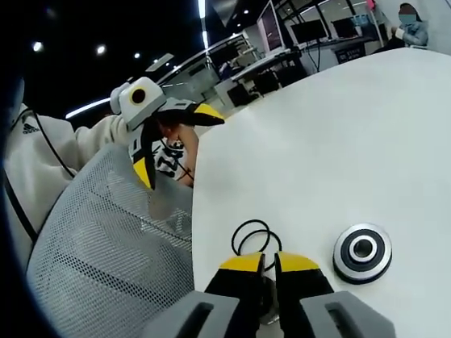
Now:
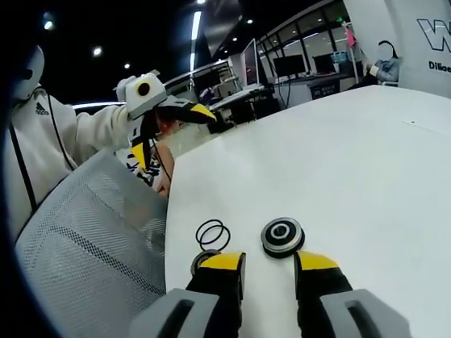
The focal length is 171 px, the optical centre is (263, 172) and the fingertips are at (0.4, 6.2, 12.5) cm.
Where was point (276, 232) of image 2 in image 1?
[356, 250]
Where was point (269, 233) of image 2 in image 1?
[346, 251]
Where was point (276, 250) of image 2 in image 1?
[357, 278]
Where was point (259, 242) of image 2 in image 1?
[328, 260]
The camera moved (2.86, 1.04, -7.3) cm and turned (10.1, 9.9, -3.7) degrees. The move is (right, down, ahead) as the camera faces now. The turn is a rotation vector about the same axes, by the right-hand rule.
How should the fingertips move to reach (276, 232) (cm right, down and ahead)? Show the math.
In image 1: (356, 250)
Lens distortion: too large to triangulate
Depth by eye ≈ 16.2 cm
Right of the camera ≈ 1.3 cm
Down from the camera ≈ 6.0 cm
From the fingertips = (right, down, depth) − fingertips = (1.3, 6.0, 16.2) − (0.4, 6.2, 12.5) = (0.9, -0.2, 3.7) cm
Would closing now pinch that exact spot? no
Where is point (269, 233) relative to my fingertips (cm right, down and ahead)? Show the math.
In image 1: (346, 251)
Lens distortion: too large to triangulate
Depth by eye ≈ 16.5 cm
Right of the camera ≈ 0.7 cm
Down from the camera ≈ 6.2 cm
From the fingertips = (right, down, depth) − fingertips = (0.7, 6.2, 16.5) − (0.4, 6.2, 12.5) = (0.3, 0.0, 4.0) cm
Would closing now pinch that exact spot? no
